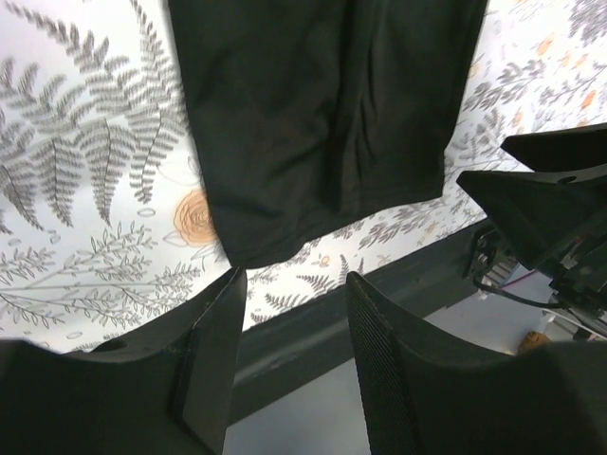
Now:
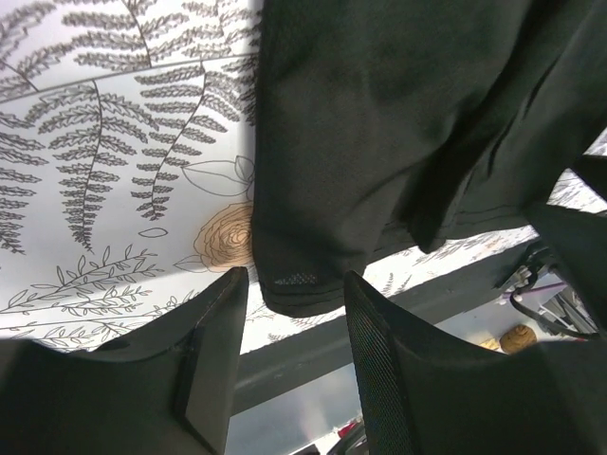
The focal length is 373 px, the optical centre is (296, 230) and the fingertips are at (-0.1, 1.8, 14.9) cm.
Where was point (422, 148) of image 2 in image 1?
[306, 140]
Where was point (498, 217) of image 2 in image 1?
[400, 193]
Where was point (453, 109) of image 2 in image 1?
[318, 113]
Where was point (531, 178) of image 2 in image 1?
[412, 161]
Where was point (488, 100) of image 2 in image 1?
[338, 104]
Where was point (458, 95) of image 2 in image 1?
[316, 104]
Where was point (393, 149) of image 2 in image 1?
[285, 142]
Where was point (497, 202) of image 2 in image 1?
[392, 180]
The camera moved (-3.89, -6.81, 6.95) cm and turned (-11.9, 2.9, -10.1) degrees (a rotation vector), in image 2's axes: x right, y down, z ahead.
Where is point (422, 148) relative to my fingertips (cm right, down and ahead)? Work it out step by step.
Match in image 1: (306, 140)
Lens distortion: small
With the camera's turn undone = (306, 140) rotated by (11.9, -2.9, 10.1) degrees = (311, 55)
Disparity in x = 311 − 422 = -111 px
Pixels from centre = 311 − 296 = 15 px
Depth = (focal length × move right − pixels from centre × move ahead) / disparity = (373 × (-3.89) − 15 × 6.95) / (-111) = (-1450.97 − 104.25) / (-111) = -1555.22 / (-111) = 14.0 cm
Right of the camera = (x − centre x) × depth / focal length = (422 − 296) × 14.0 / 373 = 4.7 cm
Down from the camera = (y − centre y) × depth / focal length = (148 − 230) × 14.0 / 373 = -3.1 cm
Offset = (right, down, depth) − fingertips = (4.7, -3.1, 14.0) − (-0.1, 1.8, 14.9) = (4.8, -4.9, -0.9) cm
Between the fingers? no
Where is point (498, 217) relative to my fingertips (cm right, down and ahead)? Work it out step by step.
Match in image 1: (400, 193)
Lens distortion: small
With the camera's turn undone = (400, 193) rotated by (11.9, -2.9, 10.1) degrees = (395, 131)
Disparity in x = 395 − 498 = -103 px
Pixels from centre = 395 − 296 = 99 px
Depth = (focal length × move right − pixels from centre × move ahead) / disparity = (373 × (-3.89) − 99 × 6.95) / (-103) = (-1450.97 − 688.05) / (-103) = -2139.02 / (-103) = 20.8 cm
Right of the camera ≈ 11.4 cm
Down from the camera ≈ -0.8 cm
Offset = (right, down, depth) − fingertips = (11.4, -0.8, 20.8) − (-0.1, 1.8, 14.9) = (11.5, -2.6, 5.9) cm
Between the fingers? no
